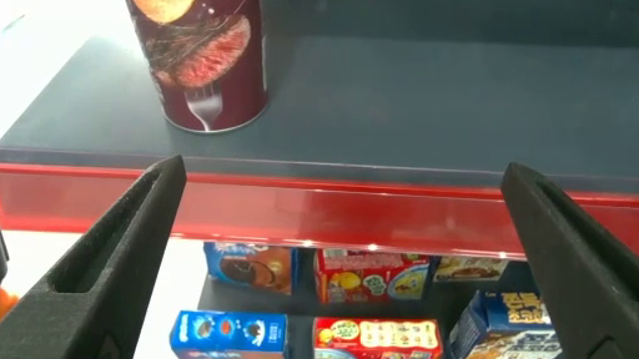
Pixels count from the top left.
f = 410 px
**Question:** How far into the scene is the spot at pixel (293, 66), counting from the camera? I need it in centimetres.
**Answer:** 26.8

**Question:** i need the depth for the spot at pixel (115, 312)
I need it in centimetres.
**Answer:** 8.0

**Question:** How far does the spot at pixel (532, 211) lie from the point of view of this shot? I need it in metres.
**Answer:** 0.110

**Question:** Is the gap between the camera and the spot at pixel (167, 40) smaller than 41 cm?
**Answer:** yes

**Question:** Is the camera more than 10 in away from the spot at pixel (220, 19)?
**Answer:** no

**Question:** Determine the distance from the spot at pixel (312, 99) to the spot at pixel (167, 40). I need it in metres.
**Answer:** 0.088

